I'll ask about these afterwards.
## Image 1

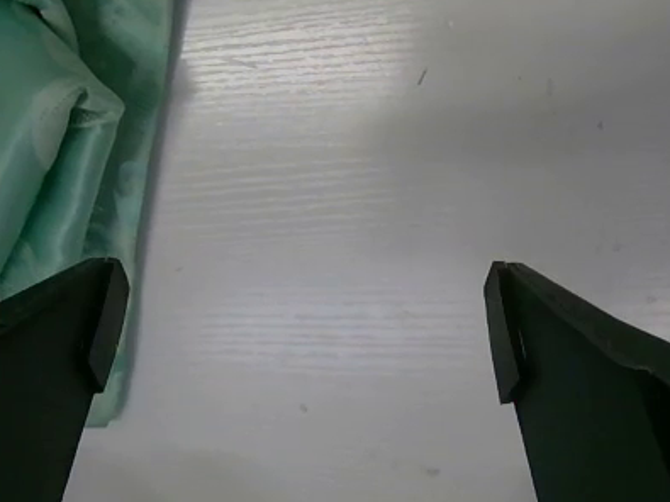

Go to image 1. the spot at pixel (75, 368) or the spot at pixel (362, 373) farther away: the spot at pixel (362, 373)
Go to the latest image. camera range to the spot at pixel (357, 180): 10.3 in
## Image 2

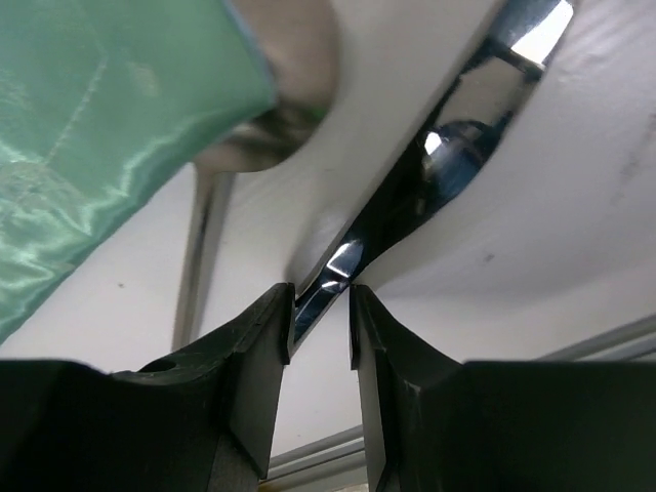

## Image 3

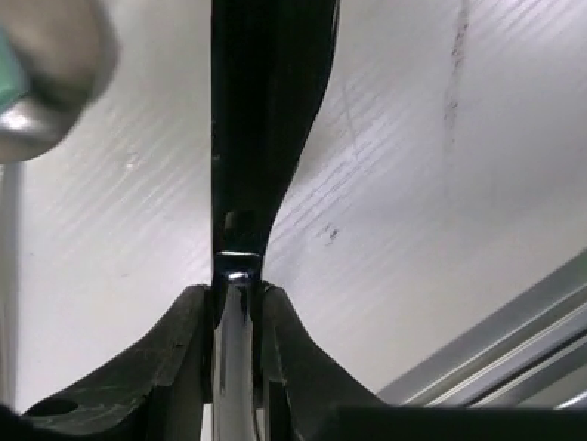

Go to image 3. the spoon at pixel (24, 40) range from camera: 5.1 in
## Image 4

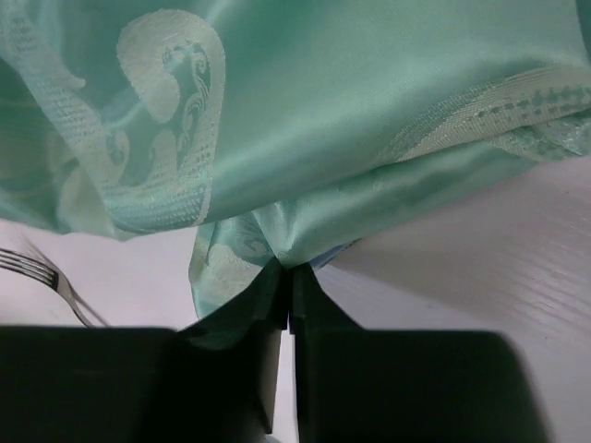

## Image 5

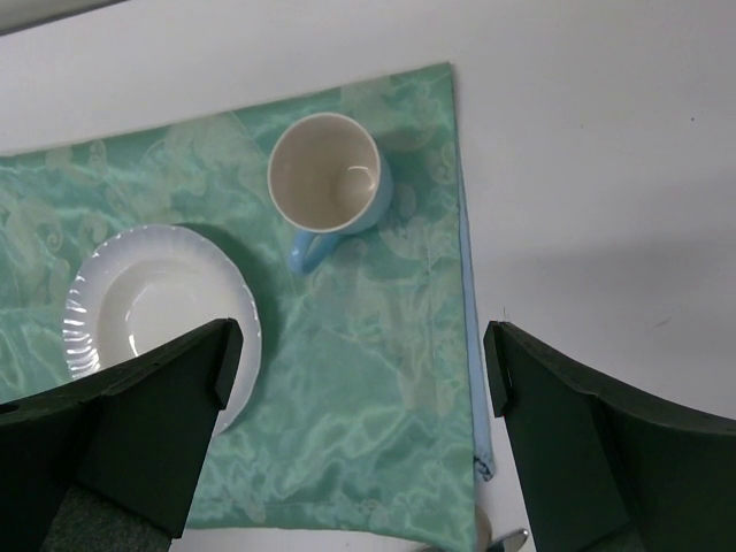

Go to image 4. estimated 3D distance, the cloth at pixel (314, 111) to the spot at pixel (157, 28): 2.6 in
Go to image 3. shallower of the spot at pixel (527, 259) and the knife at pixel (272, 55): the knife at pixel (272, 55)
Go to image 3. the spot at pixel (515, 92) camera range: 6.0 in
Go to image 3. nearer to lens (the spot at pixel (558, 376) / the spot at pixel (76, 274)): the spot at pixel (76, 274)
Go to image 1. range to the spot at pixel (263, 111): 10.3 in
